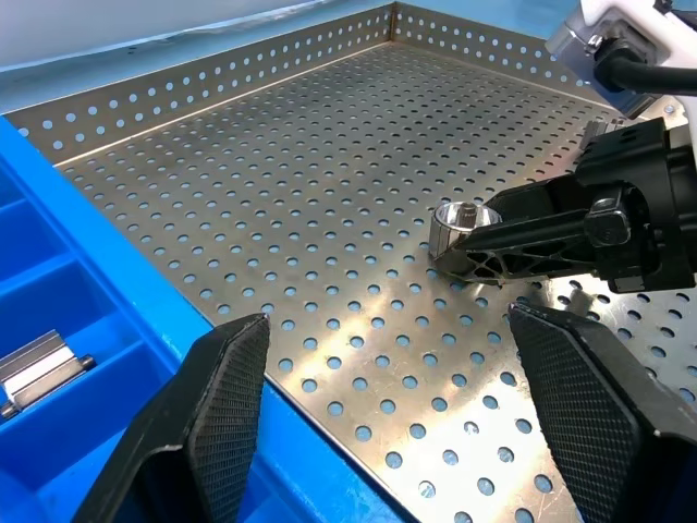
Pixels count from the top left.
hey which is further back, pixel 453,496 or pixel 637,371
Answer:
pixel 453,496
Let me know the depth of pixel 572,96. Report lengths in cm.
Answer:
40.6
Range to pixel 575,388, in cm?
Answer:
7.6
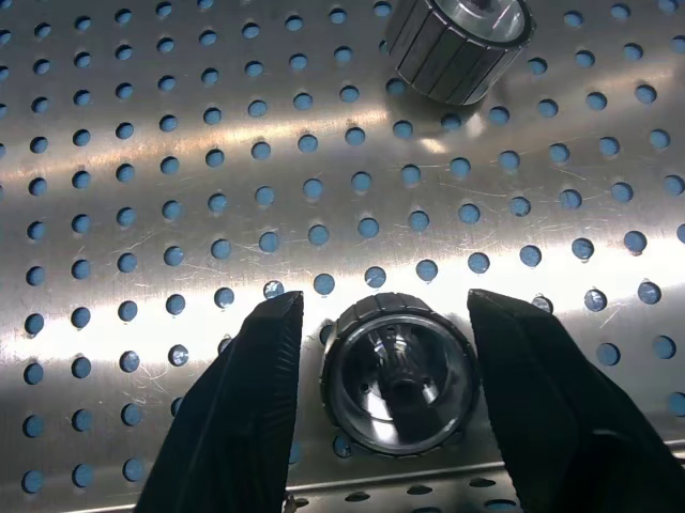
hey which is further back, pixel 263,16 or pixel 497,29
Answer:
pixel 263,16
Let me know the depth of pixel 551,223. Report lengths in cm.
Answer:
13.5
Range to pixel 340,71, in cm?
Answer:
15.3
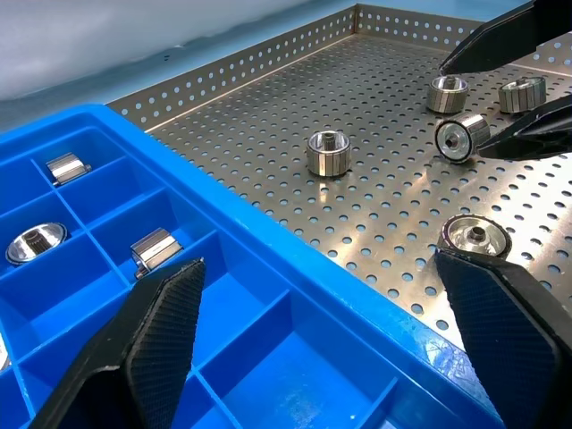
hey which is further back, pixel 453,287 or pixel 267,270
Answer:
pixel 267,270
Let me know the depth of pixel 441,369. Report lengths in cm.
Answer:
11.5
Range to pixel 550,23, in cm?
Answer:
19.3
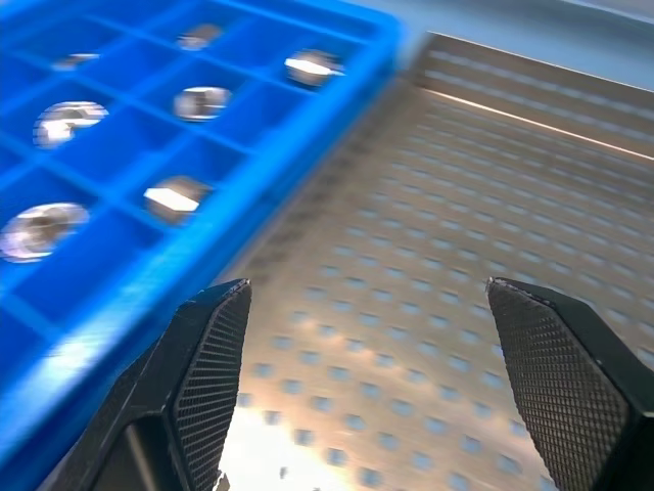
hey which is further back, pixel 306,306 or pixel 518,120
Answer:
pixel 518,120
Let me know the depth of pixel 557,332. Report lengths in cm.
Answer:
7.4
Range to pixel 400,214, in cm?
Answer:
25.3
